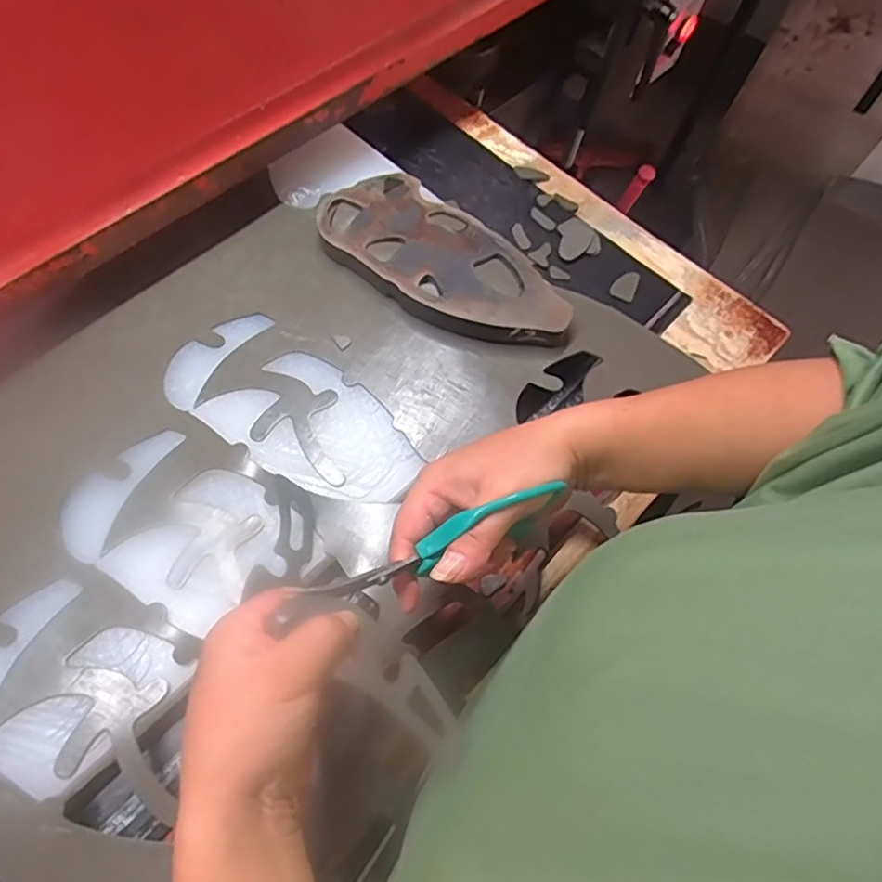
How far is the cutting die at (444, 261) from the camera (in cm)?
53.8
